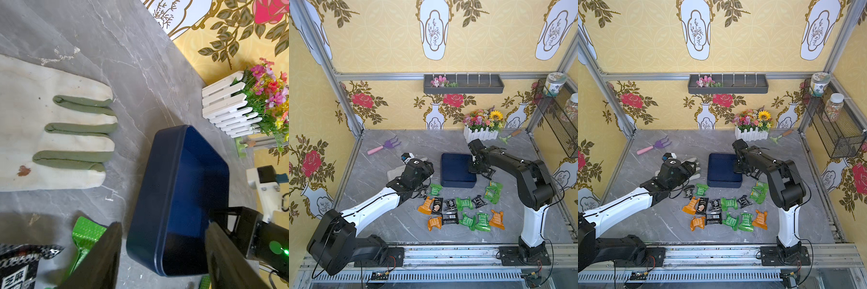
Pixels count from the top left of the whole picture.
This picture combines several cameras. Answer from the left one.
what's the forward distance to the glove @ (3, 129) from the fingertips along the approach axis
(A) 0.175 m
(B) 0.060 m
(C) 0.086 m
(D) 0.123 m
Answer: (C)
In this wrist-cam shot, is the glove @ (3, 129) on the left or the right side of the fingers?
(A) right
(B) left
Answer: (B)
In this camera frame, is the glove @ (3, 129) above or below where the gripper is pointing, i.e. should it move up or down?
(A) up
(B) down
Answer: (A)
